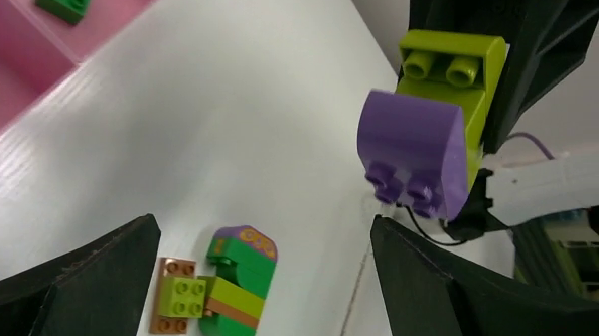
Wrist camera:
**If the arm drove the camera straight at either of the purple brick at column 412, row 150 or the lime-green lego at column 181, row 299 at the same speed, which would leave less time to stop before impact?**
The purple brick

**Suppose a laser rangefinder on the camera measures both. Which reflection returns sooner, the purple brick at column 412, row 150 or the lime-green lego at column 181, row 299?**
The purple brick

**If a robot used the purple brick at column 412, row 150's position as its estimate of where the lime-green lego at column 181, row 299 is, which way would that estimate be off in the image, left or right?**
Right

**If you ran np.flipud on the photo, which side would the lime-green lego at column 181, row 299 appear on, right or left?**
Left

